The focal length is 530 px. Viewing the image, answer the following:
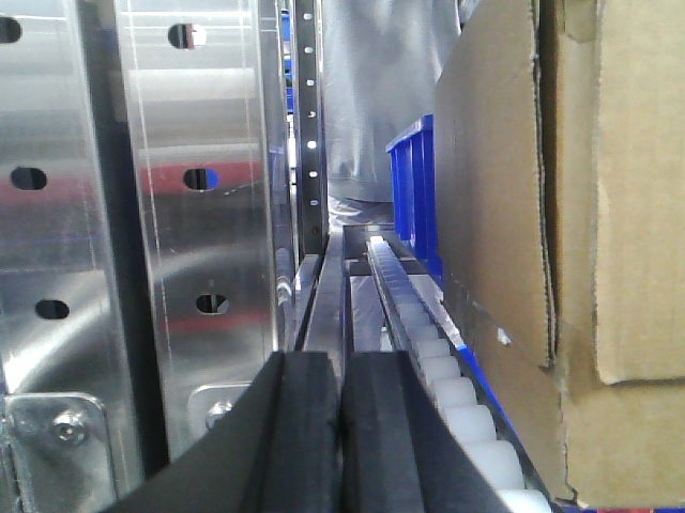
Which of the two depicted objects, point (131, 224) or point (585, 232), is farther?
point (131, 224)

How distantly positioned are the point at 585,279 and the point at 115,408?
0.183m

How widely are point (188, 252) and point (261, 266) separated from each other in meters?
0.028

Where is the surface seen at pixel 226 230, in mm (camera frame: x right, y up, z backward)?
(-39, 1, -198)

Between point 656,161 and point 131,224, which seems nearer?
point 656,161

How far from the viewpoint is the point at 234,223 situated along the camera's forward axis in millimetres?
197

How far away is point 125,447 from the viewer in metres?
0.218

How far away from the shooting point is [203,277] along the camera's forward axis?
201mm

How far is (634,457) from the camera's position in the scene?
18.8cm

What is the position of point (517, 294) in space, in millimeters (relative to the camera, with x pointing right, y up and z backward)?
(76, -25, -216)

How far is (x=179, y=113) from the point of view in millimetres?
190

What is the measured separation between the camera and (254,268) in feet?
0.667

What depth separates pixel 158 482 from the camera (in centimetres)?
6.8

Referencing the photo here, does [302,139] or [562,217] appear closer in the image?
[562,217]

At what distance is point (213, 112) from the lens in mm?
190

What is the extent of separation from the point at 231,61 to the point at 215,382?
0.124 meters

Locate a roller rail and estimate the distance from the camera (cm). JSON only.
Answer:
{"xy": [450, 390], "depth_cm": 31.6}

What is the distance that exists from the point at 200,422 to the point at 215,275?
63mm
